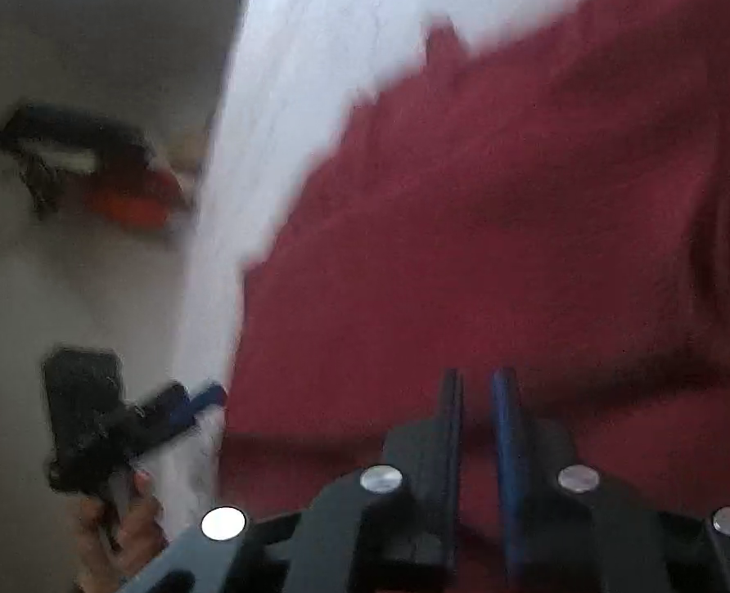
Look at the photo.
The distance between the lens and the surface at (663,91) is 13 cm.
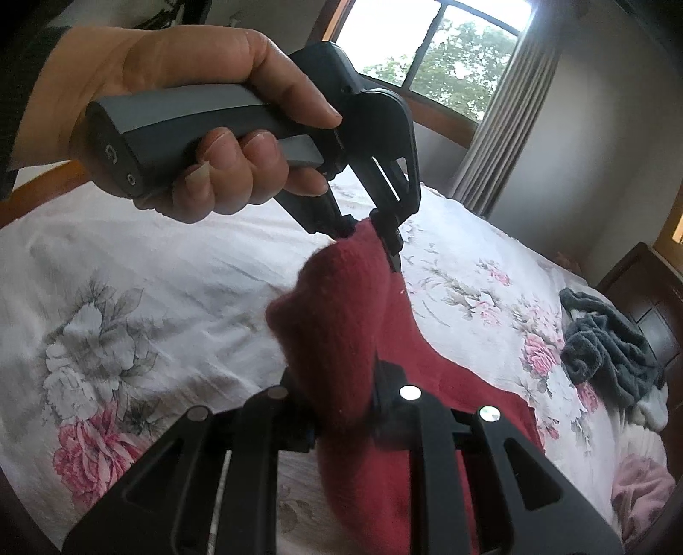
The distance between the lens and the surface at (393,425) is 7 cm.
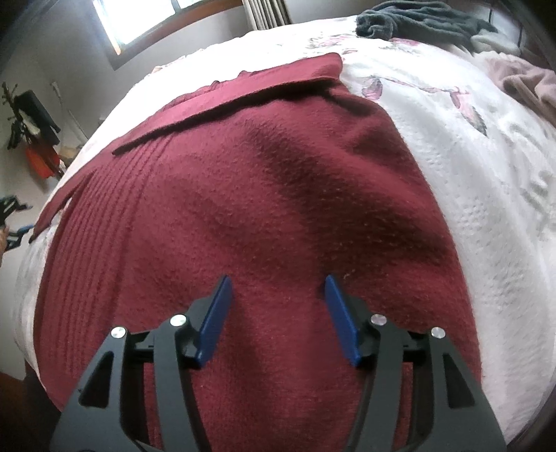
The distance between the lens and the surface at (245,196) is 15 cm.
